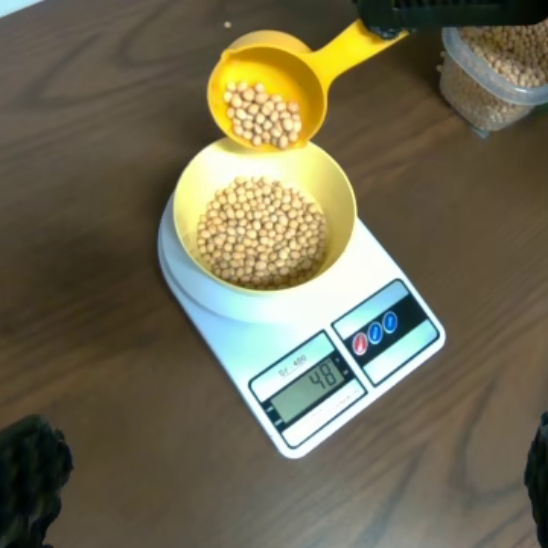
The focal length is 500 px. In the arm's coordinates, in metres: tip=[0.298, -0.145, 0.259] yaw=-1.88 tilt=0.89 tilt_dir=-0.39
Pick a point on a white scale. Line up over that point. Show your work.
White scale: at (317, 349)
Going straight down, the gripper lands at: (258, 485)
Gap right in the picture ~ 0.037 m
Gap up in the picture ~ 0.090 m
Picture right, in the arm's axes = (cos(yaw), sin(yaw)) = (cos(-1.88), sin(-1.88)) = (-0.304, -0.953)
Picture up, in the arm's axes = (-sin(yaw), cos(yaw)) = (0.953, -0.304)
Move = gap right * picture right + gap up * picture up = 0.037 * (-0.304, -0.953) + 0.090 * (0.953, -0.304) = (0.075, -0.063) m
New position = tip + move = (0.298, -0.145) + (0.075, -0.063) = (0.373, -0.208) m
Length of the move = sqrt(0.075**2 + (-0.063)**2) = 0.098 m
Lined up before the move (within 0.02 m)? 0.098 >= 0.02, so no
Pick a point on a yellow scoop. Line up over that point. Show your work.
Yellow scoop: at (265, 58)
Going straight down, the gripper lands at: (258, 485)
Gap right in the picture ~ -0.010 m
Gap up in the picture ~ 0.201 m
Picture right, in the arm's axes = (cos(yaw), sin(yaw)) = (cos(-1.88), sin(-1.88)) = (-0.304, -0.953)
Picture up, in the arm's axes = (-sin(yaw), cos(yaw)) = (0.953, -0.304)
Move = gap right * picture right + gap up * picture up = -0.010 * (-0.304, -0.953) + 0.201 * (0.953, -0.304) = (0.195, -0.052) m
New position = tip + move = (0.298, -0.145) + (0.195, -0.052) = (0.493, -0.197) m
Length of the move = sqrt(0.195**2 + (-0.052)**2) = 0.202 m
Lined up before the move (within 0.02 m)? 0.202 >= 0.02, so no
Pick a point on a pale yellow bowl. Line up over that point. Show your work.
Pale yellow bowl: at (303, 166)
Going straight down, the gripper lands at: (258, 485)
Gap right in the picture ~ 0.021 m
Gap up in the picture ~ 0.206 m
Picture right, in the arm's axes = (cos(yaw), sin(yaw)) = (cos(-1.88), sin(-1.88)) = (-0.304, -0.953)
Picture up, in the arm's axes = (-sin(yaw), cos(yaw)) = (0.953, -0.304)
Move = gap right * picture right + gap up * picture up = 0.021 * (-0.304, -0.953) + 0.206 * (0.953, -0.304) = (0.190, -0.083) m
New position = tip + move = (0.298, -0.145) + (0.190, -0.083) = (0.488, -0.228) m
Length of the move = sqrt(0.190**2 + (-0.083)**2) = 0.207 m
Lined up before the move (within 0.02 m)? 0.207 >= 0.02, so no
